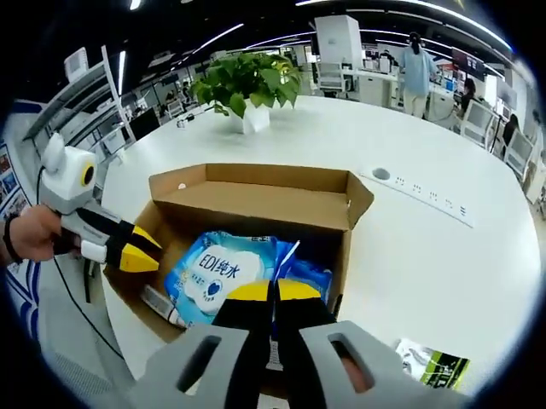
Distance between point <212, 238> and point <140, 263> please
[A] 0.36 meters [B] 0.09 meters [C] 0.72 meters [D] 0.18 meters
[B] 0.09 meters
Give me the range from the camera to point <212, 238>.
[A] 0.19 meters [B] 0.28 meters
[A] 0.19 meters
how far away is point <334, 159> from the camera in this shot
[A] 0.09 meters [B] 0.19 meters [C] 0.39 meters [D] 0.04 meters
[C] 0.39 meters
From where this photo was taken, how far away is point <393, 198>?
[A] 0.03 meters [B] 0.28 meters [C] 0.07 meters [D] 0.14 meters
[B] 0.28 meters
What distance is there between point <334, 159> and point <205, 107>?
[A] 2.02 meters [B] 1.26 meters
[B] 1.26 meters
